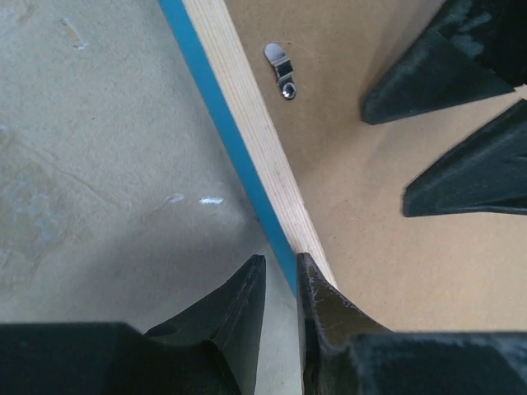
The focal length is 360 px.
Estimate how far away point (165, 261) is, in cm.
13.9
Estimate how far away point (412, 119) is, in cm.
19.1
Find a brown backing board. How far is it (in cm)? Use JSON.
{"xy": [470, 271], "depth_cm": 24.5}
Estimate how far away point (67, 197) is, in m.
0.118
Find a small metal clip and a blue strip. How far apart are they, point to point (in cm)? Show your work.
Small metal clip: at (276, 57), depth ~ 14.3 cm
Blue strip: at (259, 199), depth ~ 14.7 cm
Offset across the image ~ 5.8 cm
Depth offset = 14.7 - 14.3 = 0.4 cm
Distance = sqrt(offset across the image**2 + depth offset**2) = sqrt(5.8**2 + 0.4**2) = 5.8 cm
